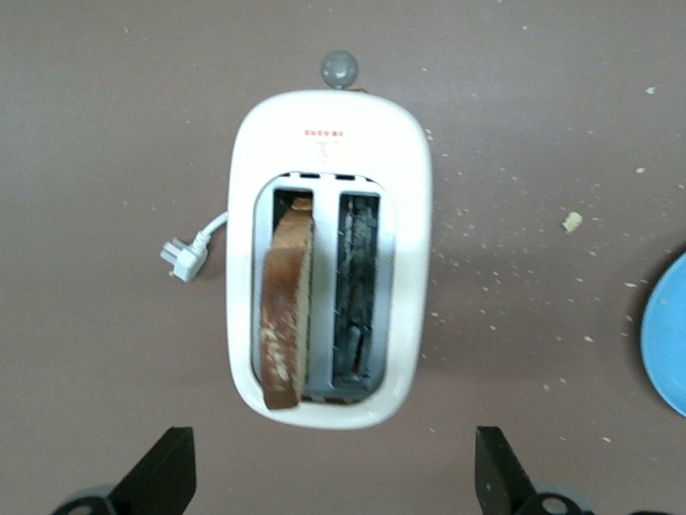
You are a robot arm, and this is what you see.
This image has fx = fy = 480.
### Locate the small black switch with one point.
Not visible.

